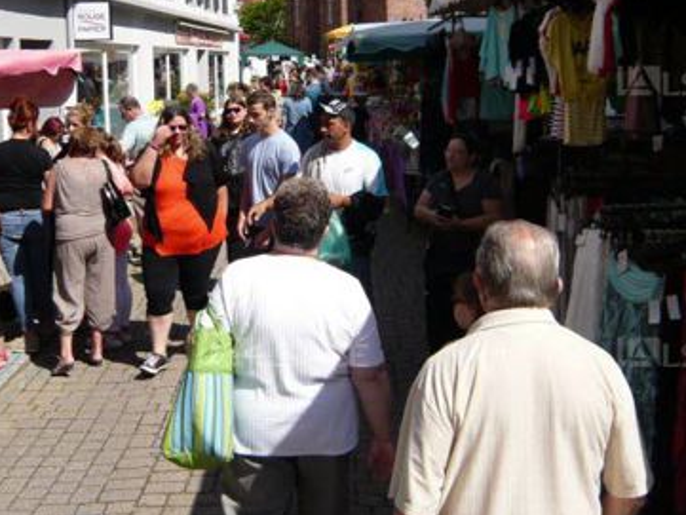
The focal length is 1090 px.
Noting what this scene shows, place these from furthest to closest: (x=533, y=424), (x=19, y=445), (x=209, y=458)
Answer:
(x=19, y=445), (x=209, y=458), (x=533, y=424)

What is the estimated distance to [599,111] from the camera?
6.42 metres

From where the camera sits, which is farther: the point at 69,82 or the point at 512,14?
the point at 69,82

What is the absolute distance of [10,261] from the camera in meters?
8.47

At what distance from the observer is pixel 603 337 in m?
4.92

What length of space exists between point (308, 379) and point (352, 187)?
10.6 ft

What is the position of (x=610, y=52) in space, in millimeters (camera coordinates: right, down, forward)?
(1428, -1093, 5905)

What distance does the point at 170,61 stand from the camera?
2957cm

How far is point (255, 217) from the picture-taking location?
7.38 meters

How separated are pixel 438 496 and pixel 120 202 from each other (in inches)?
222

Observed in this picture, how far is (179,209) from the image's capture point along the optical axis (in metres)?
7.61

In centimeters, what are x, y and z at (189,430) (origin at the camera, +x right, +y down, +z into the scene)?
(-53, 59, 372)

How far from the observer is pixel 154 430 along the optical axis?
686 centimetres

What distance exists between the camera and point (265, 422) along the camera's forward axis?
3744 millimetres

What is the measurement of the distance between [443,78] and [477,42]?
1037 mm

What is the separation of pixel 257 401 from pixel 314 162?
336 centimetres

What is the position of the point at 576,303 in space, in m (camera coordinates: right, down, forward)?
(1.12, 0.22, 5.25)

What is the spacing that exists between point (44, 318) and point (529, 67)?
14.4 ft

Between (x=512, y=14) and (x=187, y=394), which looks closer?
(x=187, y=394)

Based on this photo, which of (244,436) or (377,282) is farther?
(377,282)

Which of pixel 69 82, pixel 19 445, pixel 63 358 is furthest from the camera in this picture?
pixel 69 82

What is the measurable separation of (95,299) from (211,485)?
260 cm

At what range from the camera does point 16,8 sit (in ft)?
51.1
